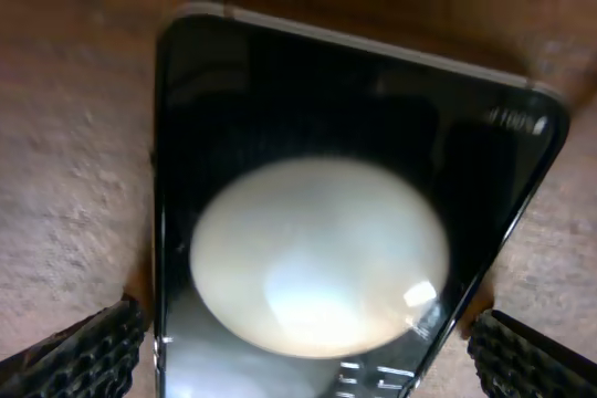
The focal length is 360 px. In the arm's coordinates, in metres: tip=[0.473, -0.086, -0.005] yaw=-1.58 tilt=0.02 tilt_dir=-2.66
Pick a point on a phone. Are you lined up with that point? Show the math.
Phone: at (281, 88)
Going straight down, the gripper lands at: (311, 326)
Error right in the image ~ -0.006 m
Error up in the image ~ 0.062 m
Image right, in the arm's axes = (cos(yaw), sin(yaw)) = (cos(-1.58), sin(-1.58)) = (-0.009, -1.000)
Image up, in the arm's axes = (-sin(yaw), cos(yaw)) = (1.000, -0.009)
Move = error right * image right + error up * image up = -0.006 * (-0.009, -1.000) + 0.062 * (1.000, -0.009) = (0.062, 0.005) m
Goal = tip + move = (0.473, -0.086) + (0.062, 0.005) = (0.535, -0.081) m
Length of the move = sqrt(0.062**2 + 0.005**2) = 0.062 m
Lined up (within 0.02 m)? 0.062 >= 0.02, so no
